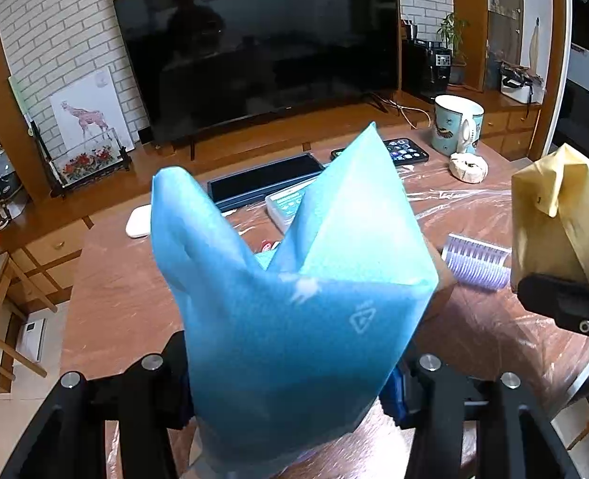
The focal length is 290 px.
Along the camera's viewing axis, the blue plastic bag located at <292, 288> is 57 millimeters out.
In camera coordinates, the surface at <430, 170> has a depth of 378 millimeters.
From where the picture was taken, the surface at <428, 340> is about 213 millimeters away.
